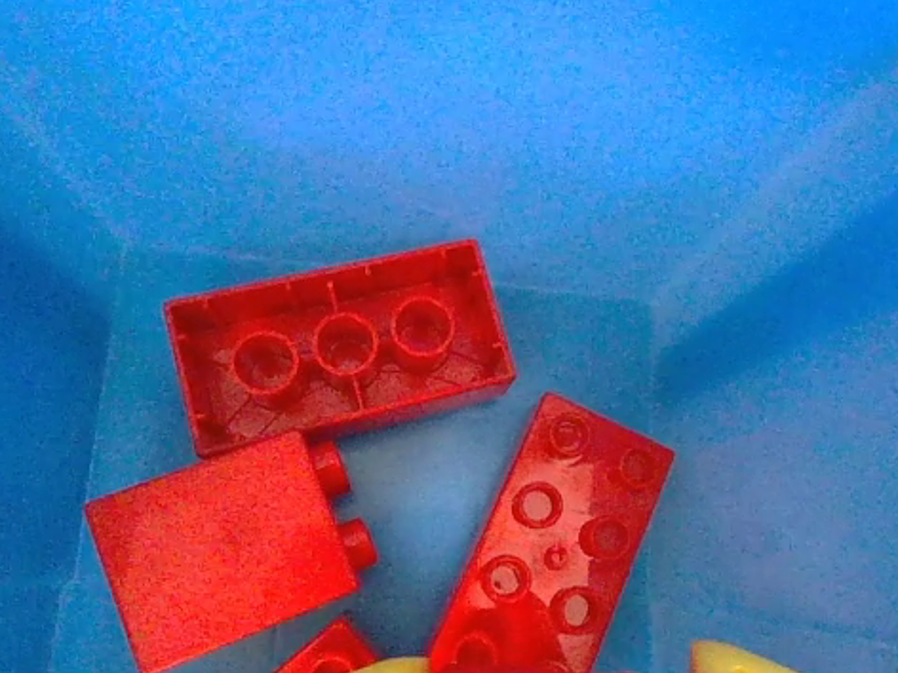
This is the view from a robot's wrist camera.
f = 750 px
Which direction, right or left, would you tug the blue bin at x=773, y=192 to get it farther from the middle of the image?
Right.

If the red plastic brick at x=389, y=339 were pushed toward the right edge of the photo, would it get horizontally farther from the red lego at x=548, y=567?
No.

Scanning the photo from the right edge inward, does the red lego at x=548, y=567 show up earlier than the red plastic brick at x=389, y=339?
Yes.

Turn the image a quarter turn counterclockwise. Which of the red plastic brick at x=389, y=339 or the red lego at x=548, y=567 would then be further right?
The red lego.

